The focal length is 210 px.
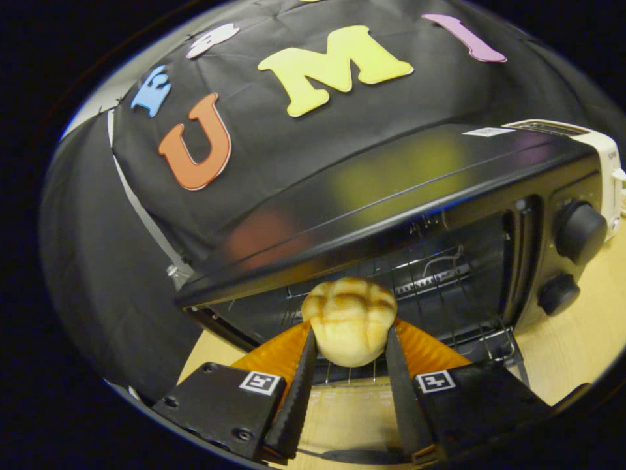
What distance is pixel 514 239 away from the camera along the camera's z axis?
72mm

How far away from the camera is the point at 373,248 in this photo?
7.9 centimetres

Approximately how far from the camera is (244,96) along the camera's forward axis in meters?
0.42

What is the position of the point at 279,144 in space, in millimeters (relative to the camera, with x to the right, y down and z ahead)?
(-92, -253, 471)

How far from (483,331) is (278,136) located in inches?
22.23

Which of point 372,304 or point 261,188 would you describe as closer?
point 372,304

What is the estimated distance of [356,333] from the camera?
0.11 m

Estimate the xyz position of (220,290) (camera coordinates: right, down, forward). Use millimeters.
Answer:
(-59, 38, 116)

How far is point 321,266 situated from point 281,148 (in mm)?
472

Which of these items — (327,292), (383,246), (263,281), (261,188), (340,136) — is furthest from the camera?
(261,188)

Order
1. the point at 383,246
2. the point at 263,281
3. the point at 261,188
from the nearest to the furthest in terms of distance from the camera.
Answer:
the point at 383,246 < the point at 263,281 < the point at 261,188

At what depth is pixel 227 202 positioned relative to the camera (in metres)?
0.57

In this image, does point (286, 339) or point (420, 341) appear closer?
point (420, 341)

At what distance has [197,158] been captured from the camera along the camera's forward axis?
0.53 m

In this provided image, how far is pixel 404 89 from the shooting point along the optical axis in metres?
0.33

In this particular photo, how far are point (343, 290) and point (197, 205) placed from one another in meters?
0.64

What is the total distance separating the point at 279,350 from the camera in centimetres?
10.0

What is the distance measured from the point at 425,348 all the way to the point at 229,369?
0.318 ft

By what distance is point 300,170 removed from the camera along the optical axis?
1.592ft

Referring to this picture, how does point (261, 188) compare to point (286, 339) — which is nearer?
point (286, 339)

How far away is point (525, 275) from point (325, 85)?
547mm

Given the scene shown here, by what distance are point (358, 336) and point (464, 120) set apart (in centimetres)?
54.1

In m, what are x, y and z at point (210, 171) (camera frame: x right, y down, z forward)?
(-0.312, -0.212, 0.543)
